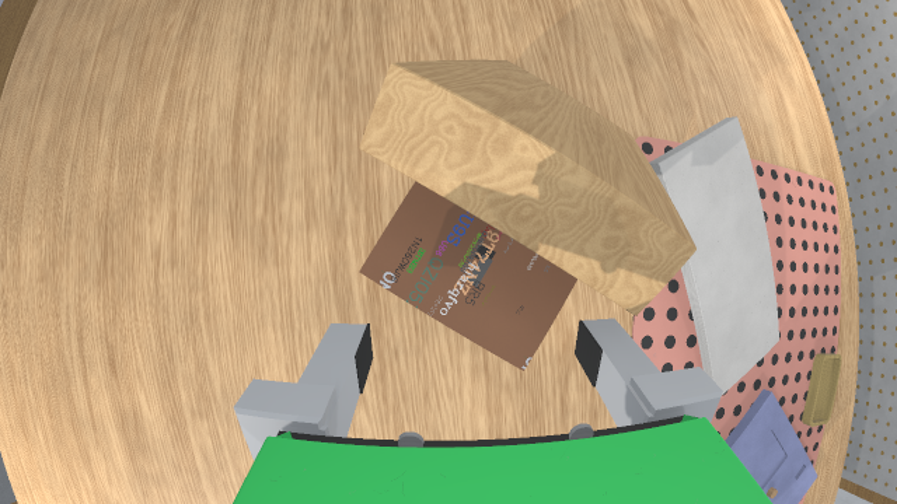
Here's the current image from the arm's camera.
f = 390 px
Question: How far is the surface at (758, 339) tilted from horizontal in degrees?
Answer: Roughly 17°

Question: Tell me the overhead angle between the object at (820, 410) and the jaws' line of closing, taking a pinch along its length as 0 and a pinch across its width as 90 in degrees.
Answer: Roughly 82°

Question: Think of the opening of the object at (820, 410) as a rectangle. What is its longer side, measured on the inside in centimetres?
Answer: Roughly 6.3 cm

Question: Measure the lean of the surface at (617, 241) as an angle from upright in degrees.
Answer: Roughly 52°

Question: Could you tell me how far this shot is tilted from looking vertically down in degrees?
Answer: Roughly 5°

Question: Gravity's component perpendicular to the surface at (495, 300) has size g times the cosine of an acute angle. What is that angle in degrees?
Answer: Roughly 0°

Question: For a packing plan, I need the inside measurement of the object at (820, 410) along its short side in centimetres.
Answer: Roughly 3.3 cm

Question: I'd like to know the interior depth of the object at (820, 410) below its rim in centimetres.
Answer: Roughly 0.8 cm

